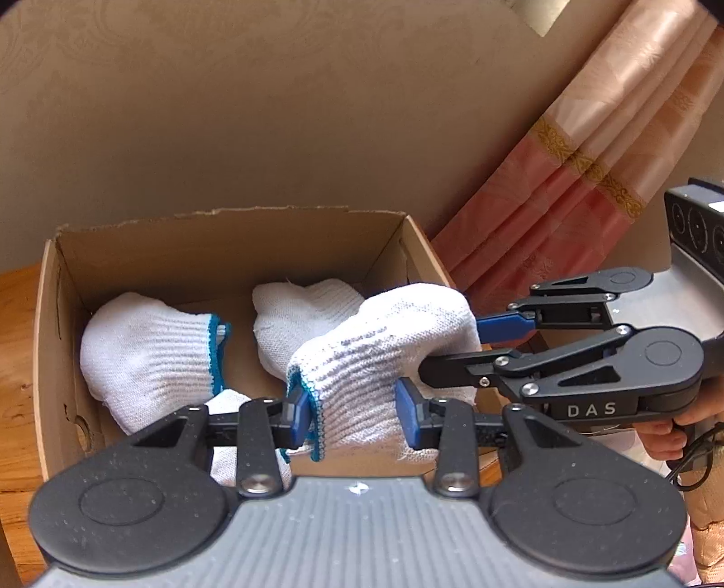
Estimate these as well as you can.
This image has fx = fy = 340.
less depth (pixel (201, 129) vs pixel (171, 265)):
Pixel (171, 265)
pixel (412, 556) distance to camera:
0.041 m
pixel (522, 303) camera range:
0.186 m
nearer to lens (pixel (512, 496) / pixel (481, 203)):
Pixel (512, 496)
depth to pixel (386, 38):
0.358 m
